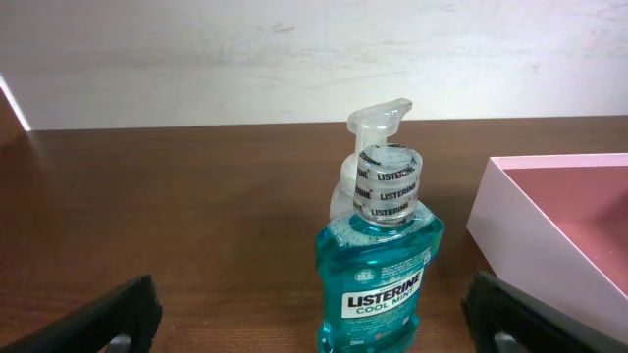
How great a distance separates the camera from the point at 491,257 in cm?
31.3

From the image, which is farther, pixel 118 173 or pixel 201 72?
pixel 201 72

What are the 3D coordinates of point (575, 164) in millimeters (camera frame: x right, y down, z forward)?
(263, -13, 317)

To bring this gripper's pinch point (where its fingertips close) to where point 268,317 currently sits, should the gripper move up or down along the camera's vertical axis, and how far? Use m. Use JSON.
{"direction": "down", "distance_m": 0.088}

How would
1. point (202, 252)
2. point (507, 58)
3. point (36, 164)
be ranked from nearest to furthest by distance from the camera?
point (202, 252) → point (36, 164) → point (507, 58)

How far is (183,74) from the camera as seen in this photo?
1.879 ft

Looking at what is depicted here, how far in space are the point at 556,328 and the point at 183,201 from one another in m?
0.420

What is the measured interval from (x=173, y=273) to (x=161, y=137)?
1.131 ft

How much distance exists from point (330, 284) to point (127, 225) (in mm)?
311

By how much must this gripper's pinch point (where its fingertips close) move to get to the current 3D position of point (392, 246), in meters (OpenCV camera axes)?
(0.042, 0.003, 0.072)

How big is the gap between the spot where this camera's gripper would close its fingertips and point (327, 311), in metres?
0.113

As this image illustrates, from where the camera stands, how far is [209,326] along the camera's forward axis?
0.884 ft

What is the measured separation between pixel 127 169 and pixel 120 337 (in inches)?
19.12

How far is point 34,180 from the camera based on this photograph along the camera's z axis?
0.472 m

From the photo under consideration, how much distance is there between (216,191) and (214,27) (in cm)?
28.8

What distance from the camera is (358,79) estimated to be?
1.909 ft

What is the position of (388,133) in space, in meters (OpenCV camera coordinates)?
(0.049, -0.029, 0.213)

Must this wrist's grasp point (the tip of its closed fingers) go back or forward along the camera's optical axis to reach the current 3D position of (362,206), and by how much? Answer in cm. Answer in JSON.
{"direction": "forward", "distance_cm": 6.9}

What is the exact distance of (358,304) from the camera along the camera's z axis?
0.183 meters

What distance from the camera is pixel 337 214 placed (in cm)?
24.2

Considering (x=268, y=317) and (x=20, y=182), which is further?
(x=20, y=182)

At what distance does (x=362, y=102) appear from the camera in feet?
1.987

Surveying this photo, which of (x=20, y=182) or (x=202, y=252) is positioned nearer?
(x=202, y=252)

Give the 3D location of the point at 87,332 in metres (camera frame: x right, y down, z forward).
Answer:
(-0.048, 0.033, 0.066)

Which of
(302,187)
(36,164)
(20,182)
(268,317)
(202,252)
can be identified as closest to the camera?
(268,317)

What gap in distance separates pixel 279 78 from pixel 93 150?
0.348 meters

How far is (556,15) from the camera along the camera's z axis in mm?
523
